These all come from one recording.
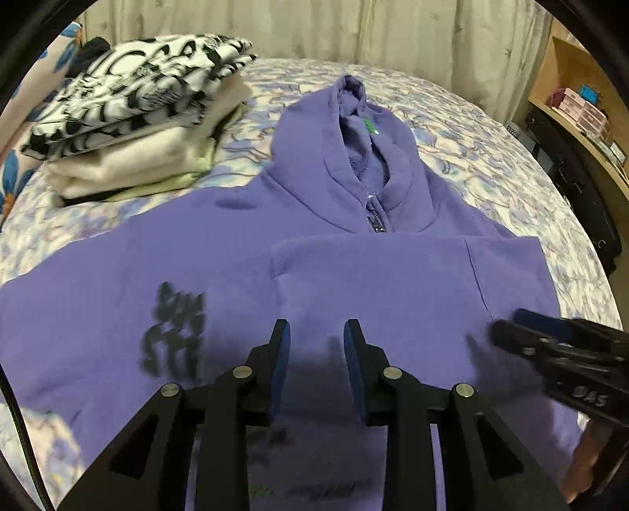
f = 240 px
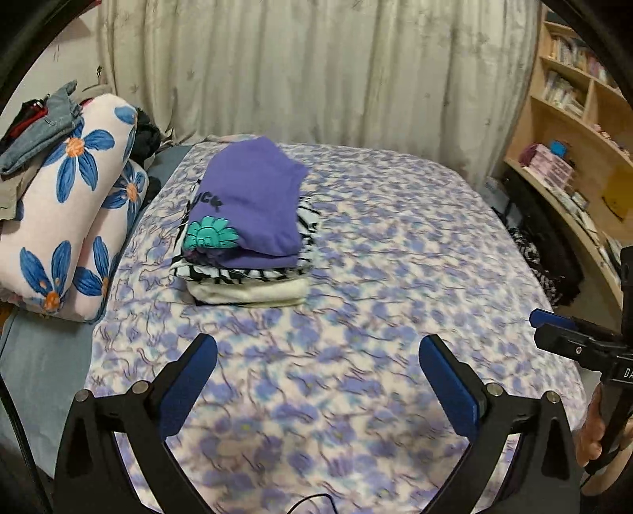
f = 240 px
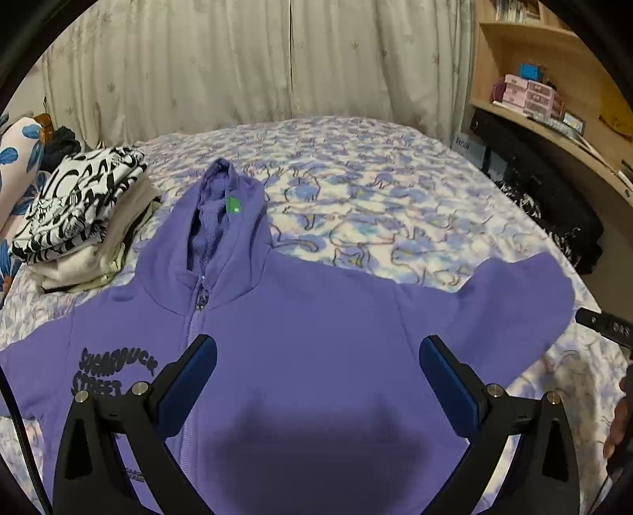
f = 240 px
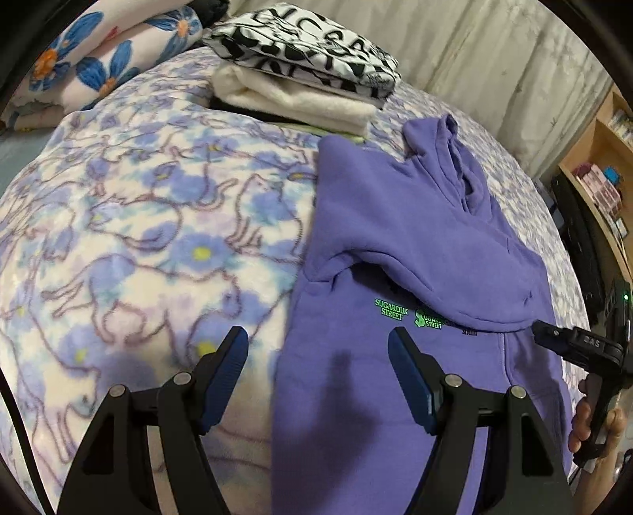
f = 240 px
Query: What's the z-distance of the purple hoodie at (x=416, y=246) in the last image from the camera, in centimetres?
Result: 22.3 cm
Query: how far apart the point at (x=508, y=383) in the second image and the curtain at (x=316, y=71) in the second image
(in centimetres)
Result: 143.4 cm
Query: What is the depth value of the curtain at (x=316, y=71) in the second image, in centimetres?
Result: 89.9 cm
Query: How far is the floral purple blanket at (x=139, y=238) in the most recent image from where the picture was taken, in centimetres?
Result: 16.1 cm
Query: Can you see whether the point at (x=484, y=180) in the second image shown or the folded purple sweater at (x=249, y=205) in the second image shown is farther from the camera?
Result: The point at (x=484, y=180) in the second image shown
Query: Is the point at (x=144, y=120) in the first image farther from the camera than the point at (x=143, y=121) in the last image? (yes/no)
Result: No
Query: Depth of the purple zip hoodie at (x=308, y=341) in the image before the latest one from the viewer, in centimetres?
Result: 23.6 cm
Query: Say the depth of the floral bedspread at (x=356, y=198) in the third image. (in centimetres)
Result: 45.2 cm
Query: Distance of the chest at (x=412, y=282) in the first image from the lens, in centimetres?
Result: 18.4 cm
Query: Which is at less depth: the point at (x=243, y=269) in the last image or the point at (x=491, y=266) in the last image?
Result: The point at (x=243, y=269) in the last image
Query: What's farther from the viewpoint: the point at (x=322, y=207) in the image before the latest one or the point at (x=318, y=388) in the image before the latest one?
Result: The point at (x=322, y=207) in the image before the latest one
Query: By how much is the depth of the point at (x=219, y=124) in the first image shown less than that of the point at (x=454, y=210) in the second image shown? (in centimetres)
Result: 58.5 cm
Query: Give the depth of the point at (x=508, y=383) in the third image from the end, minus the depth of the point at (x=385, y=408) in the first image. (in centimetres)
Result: 36.8 cm
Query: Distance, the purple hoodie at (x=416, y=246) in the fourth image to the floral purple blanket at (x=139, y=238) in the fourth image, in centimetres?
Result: 25.1 cm
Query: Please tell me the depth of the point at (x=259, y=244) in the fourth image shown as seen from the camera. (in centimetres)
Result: 19.9 cm
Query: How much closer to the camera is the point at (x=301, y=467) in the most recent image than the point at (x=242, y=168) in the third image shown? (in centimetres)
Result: 43.1 cm
